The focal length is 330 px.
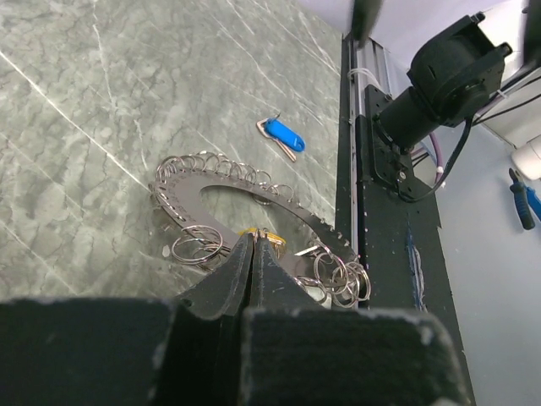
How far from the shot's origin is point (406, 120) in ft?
1.321

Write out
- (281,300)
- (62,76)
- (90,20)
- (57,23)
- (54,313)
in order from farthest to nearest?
(90,20), (57,23), (62,76), (281,300), (54,313)

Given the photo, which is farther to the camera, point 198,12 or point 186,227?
point 198,12

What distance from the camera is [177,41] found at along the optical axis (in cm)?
32.9

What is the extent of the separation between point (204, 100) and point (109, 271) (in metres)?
0.182

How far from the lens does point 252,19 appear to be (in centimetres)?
43.5

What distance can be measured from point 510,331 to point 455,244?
110 millimetres

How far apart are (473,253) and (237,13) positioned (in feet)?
1.404

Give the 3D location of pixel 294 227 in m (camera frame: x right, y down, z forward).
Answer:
(0.021, 0.019, 0.281)

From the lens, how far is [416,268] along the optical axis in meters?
0.334

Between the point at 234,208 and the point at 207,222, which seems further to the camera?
the point at 234,208

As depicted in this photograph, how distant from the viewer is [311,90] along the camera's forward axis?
0.420 metres

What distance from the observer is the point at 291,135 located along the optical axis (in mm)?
340

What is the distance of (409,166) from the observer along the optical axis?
1.396ft

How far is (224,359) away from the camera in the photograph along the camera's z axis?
0.176 feet

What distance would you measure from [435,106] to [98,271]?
0.367 metres

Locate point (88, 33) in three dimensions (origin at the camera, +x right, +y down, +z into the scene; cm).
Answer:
(-15.2, -14.4, 27.4)
